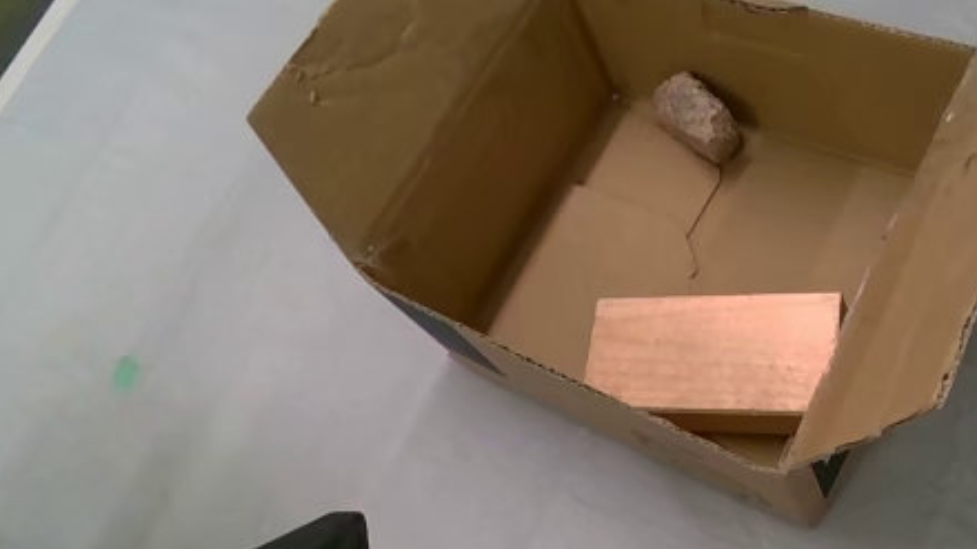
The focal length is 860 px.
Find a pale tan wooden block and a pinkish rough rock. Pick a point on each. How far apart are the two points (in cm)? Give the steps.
Pale tan wooden block: pixel (716, 363), depth ≈ 41.5 cm
Pinkish rough rock: pixel (691, 112), depth ≈ 48.1 cm
Offset in the image plane ≈ 14.4 cm
Depth offset = 48.1 - 41.5 = 6.6 cm
Straight-line distance = √(offset in the image plane² + depth offset²) = √(14.4² + 6.6²) = 15.8 cm
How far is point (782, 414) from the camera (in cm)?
39.9
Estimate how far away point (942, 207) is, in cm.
30.8
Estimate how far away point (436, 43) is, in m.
0.425
